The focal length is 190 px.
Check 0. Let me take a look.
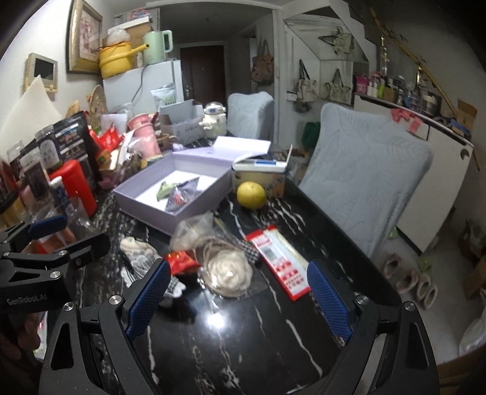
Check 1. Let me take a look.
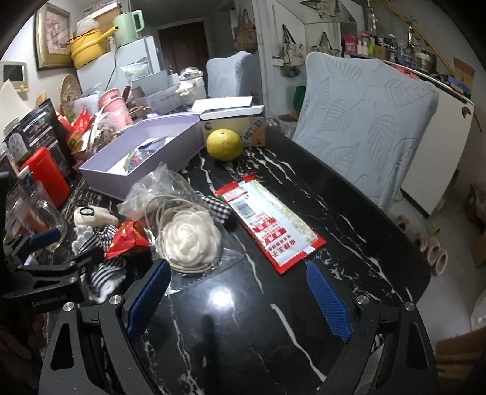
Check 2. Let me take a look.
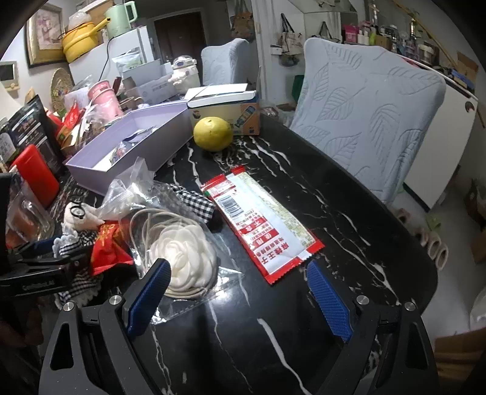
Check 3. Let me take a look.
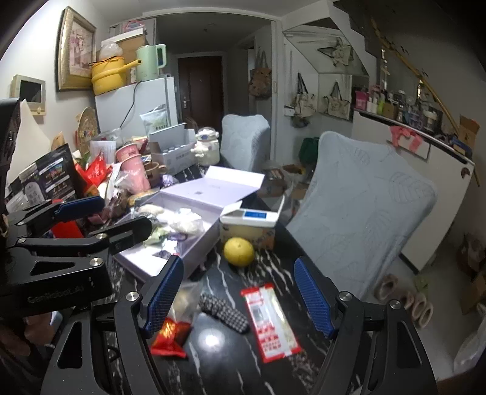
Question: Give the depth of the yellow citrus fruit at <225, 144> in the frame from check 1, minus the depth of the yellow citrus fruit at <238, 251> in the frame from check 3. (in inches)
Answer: -2.4 inches

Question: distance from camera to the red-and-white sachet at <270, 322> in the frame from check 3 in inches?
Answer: About 9.8 inches

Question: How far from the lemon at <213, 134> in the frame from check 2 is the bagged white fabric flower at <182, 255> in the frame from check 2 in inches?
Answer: About 6.5 inches

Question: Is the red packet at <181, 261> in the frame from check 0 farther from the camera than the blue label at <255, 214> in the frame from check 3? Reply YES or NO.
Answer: NO

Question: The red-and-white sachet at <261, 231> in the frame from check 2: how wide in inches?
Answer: About 2.1 inches

